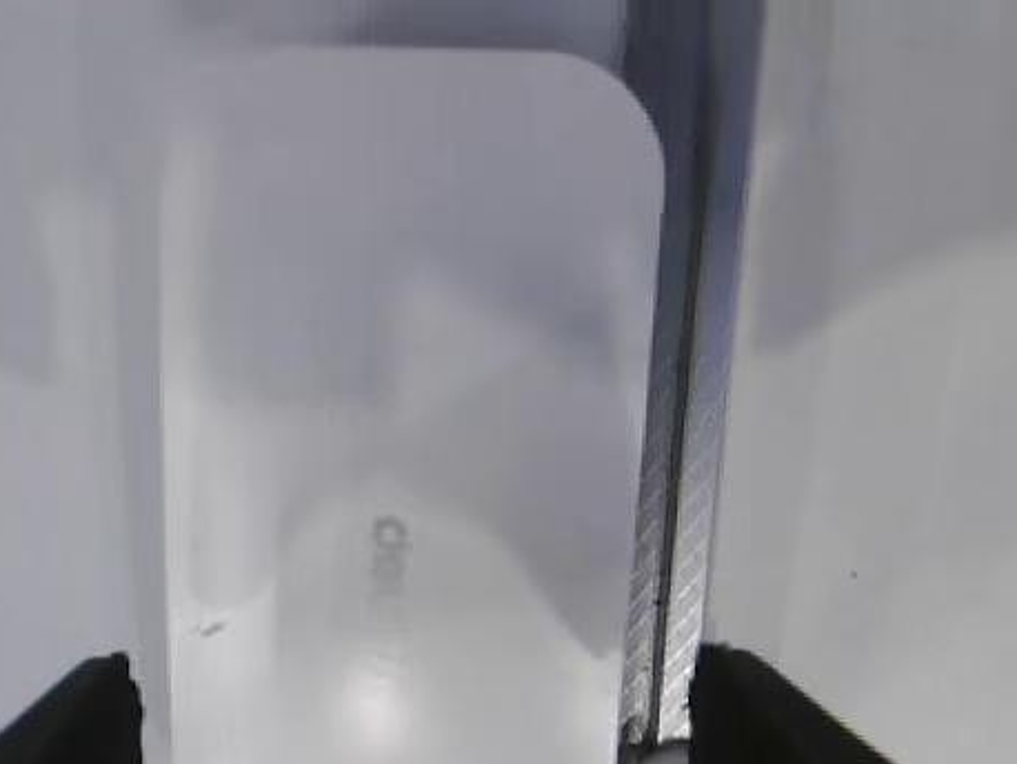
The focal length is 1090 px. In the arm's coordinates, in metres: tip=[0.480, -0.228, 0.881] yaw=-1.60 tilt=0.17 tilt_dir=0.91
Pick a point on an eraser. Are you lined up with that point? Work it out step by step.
Eraser: pixel (405, 511)
Going straight down, the gripper lands at: (435, 601)
Offset right in the image: about -0.005 m
Offset up in the image: about 0.013 m
Image right, in the arm's axes = (cos(yaw), sin(yaw)) = (cos(-1.60), sin(-1.60)) = (-0.029, -1.000)
Image up, in the arm's axes = (-sin(yaw), cos(yaw)) = (1.000, -0.029)
Move = offset right * image right + offset up * image up = -0.005 * (-0.029, -1.000) + 0.013 * (1.000, -0.029) = (0.013, 0.005) m
Goal = tip + move = (0.480, -0.228) + (0.013, 0.005) = (0.493, -0.223) m
Length of the move = sqrt(0.013^2 + 0.005^2) = 0.014 m
Lined up (within 0.02 m)? 0.014 < 0.02, so yes
